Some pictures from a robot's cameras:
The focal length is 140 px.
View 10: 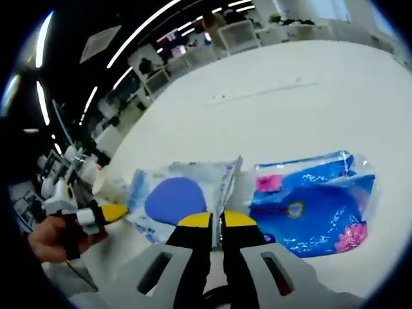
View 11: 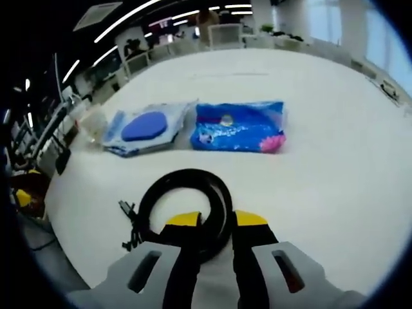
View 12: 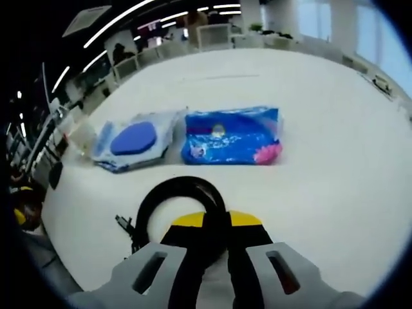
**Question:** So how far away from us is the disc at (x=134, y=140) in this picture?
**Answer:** The camera is 21.0 centimetres from the disc at (x=134, y=140).

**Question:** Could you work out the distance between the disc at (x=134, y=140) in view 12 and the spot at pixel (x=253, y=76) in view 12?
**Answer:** About 34.3 centimetres.

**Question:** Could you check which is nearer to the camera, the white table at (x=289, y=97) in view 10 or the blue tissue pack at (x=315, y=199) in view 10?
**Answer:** The blue tissue pack is closer.

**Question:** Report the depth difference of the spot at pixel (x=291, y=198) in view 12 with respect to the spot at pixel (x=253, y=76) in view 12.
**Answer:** Close to -21.3 centimetres.

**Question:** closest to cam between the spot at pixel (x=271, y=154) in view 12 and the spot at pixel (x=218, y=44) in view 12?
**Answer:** The spot at pixel (x=271, y=154) in view 12 is closer to the camera.

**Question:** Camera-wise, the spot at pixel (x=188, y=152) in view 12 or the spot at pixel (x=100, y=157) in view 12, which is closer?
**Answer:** The spot at pixel (x=188, y=152) in view 12 is in front.

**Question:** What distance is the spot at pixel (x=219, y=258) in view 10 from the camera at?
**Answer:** Roughly 11.3 centimetres.

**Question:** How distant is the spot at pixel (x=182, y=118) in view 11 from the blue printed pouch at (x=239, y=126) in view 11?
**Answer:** Roughly 8.8 centimetres in a straight line.

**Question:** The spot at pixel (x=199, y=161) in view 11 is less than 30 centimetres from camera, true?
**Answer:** Yes.

